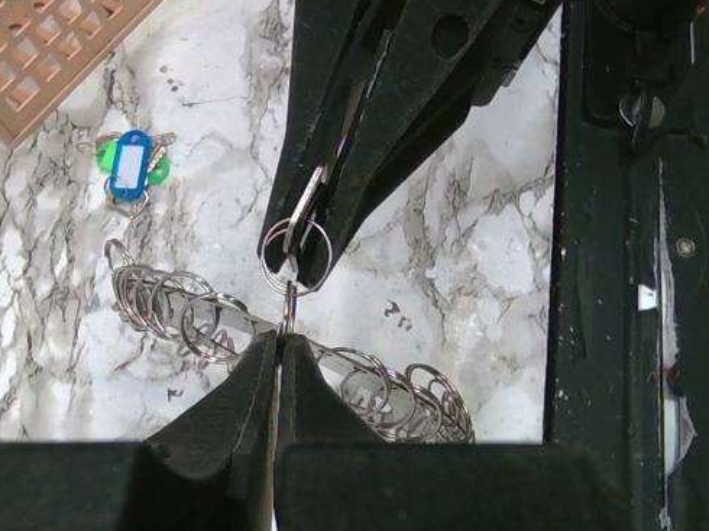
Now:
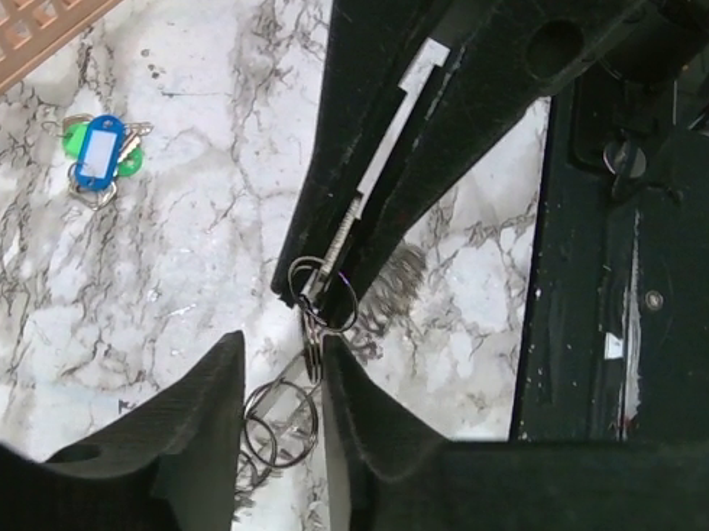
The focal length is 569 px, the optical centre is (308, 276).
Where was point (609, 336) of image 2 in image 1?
[642, 288]
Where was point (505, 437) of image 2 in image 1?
[540, 398]
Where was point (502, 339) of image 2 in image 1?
[530, 300]
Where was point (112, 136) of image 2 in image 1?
[140, 149]
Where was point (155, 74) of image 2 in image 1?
[174, 87]
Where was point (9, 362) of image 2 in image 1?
[67, 363]
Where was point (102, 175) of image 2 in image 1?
[134, 186]
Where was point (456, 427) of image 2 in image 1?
[490, 389]
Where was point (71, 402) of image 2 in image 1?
[125, 394]
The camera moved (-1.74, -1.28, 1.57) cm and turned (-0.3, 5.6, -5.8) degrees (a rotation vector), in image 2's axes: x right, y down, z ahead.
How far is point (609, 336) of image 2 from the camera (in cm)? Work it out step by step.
Match in image 1: (642, 288)
Lens distortion: small
Without the rotation = (642, 288) rotated by (0.3, -5.6, 5.8) degrees = (569, 314)
Shift in x = 569 - 609 = -40 px
Pixels from centre = 569 - 308 = 261 px
Depth = (focal length * move right - pixels from centre * move ahead) / shift = (569 * (-1.74) - 261 * 1.57) / (-40) = (-990.06 - 409.77) / (-40) = -1399.83 / (-40) = 35.0 cm
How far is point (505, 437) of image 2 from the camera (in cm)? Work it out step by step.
Match in image 1: (540, 398)
Lens distortion: small
Without the rotation = (540, 398) rotated by (0.3, -5.6, 5.8) degrees = (465, 410)
Shift in x = 465 - 505 = -40 px
Pixels from centre = 465 - 308 = 157 px
Depth = (focal length * move right - pixels from centre * move ahead) / shift = (569 * (-1.74) - 157 * 1.57) / (-40) = (-990.06 - 246.49) / (-40) = -1236.55 / (-40) = 30.9 cm
